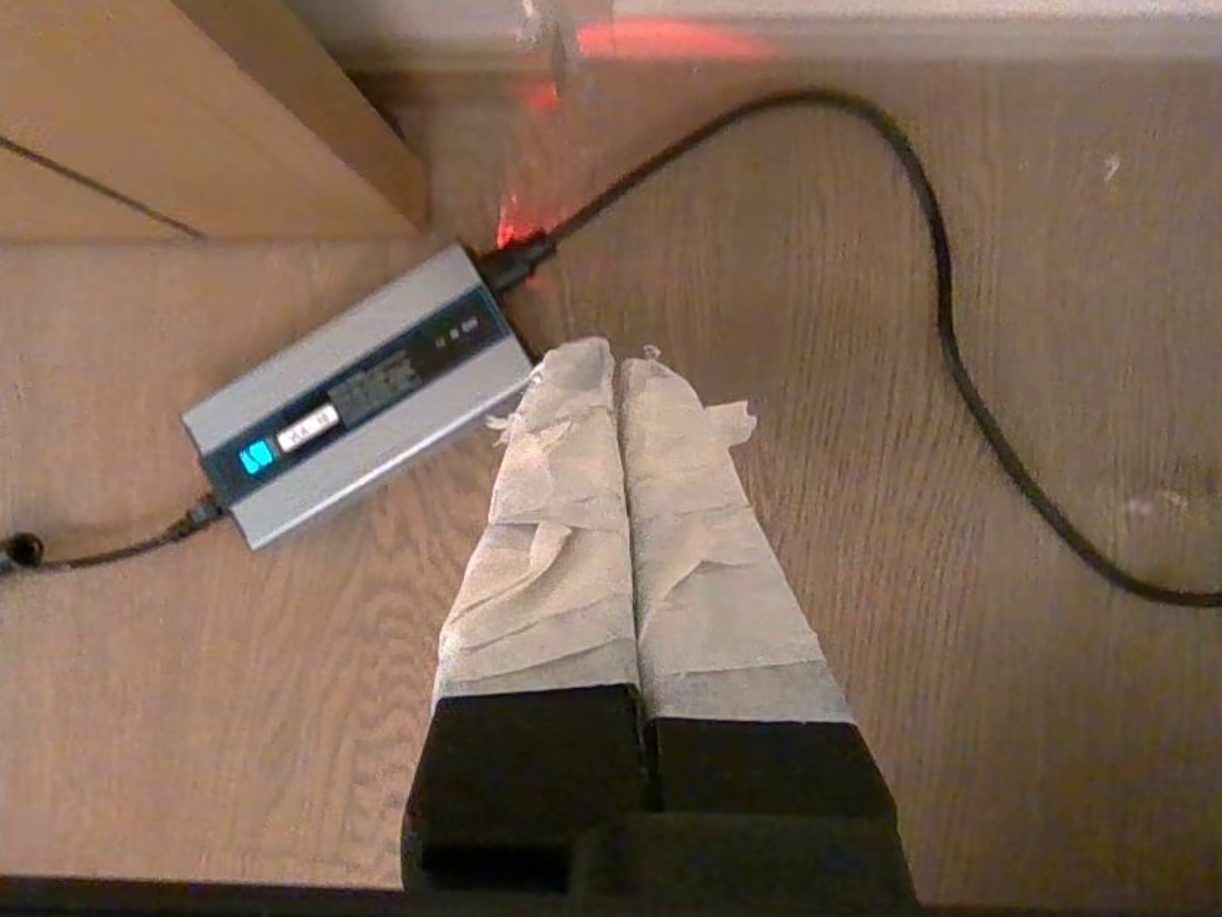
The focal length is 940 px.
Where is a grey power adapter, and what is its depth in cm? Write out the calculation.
Pixel: (356, 420)
Opposite edges: (210, 489), (502, 309)
Apparent size = √((502 − 210)² + (489 − 309)²) = 343 px
Actual size ≈ 22.3 cm
Depth = focal length × actual size / apparent size = 940 × 22.3 / 343 = 61.1 cm
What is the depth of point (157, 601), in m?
0.667
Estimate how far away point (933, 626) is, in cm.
58.4
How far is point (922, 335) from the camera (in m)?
0.597
